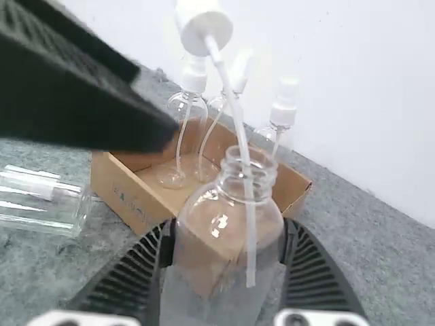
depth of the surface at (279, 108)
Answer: ~27.6 cm.
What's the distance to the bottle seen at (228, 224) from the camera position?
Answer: ~11.3 cm.
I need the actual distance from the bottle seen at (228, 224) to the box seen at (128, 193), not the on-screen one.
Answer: ~15.9 cm.
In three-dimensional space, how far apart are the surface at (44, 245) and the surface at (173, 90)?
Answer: ~37.0 cm.
